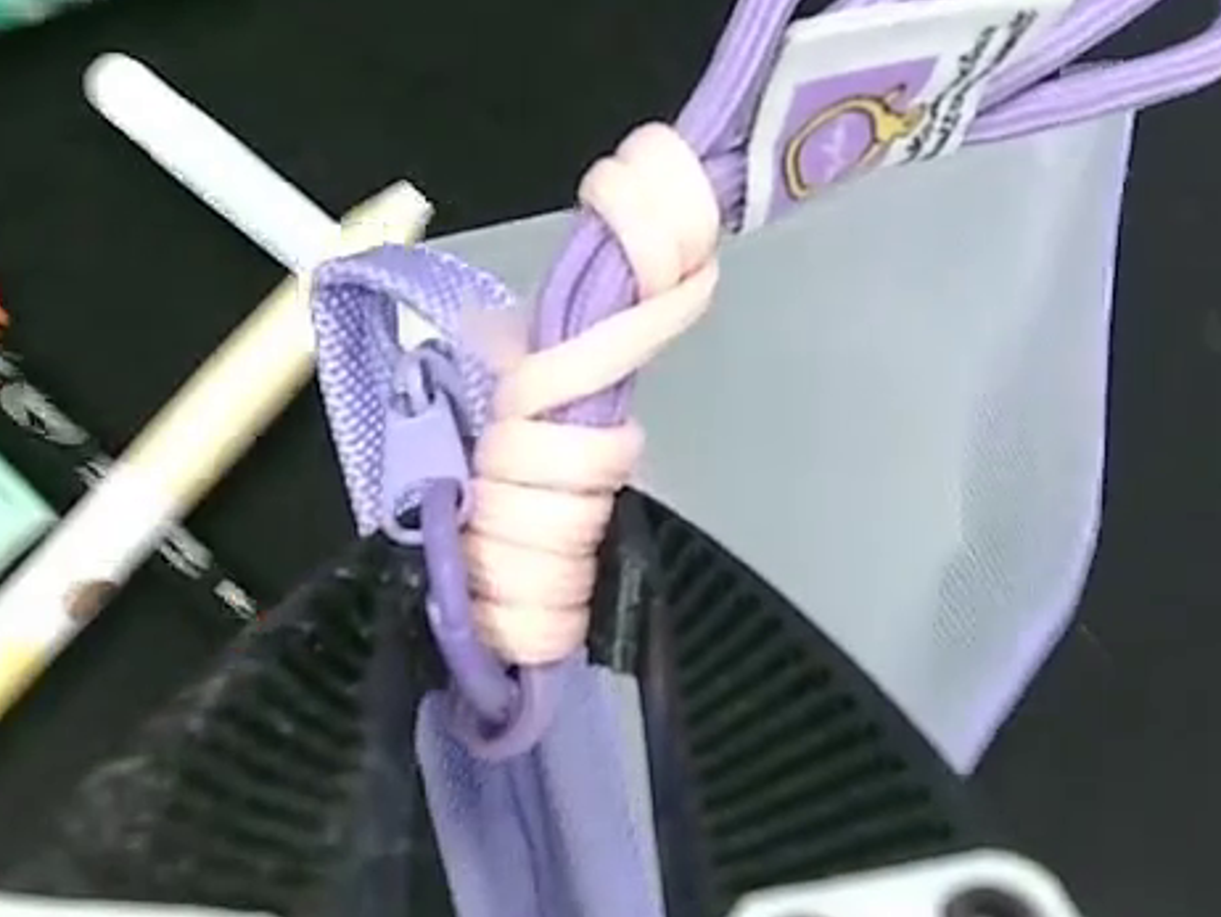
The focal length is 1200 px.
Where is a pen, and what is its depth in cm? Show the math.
Location: (59, 590)
Edge pixels: (27, 560), (89, 617)
Size in the image = √((89 - 27)² + (617 - 560)²) = 84 px
Real size ≈ 1.3 cm
Depth = focal length × real size / size in the image = 1200 × 1.3 / 84 = 18.6 cm
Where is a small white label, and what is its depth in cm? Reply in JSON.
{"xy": [876, 88], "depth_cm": 11.8}
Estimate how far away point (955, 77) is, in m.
0.124
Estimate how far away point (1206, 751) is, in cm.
32.3
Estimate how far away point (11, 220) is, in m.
0.208
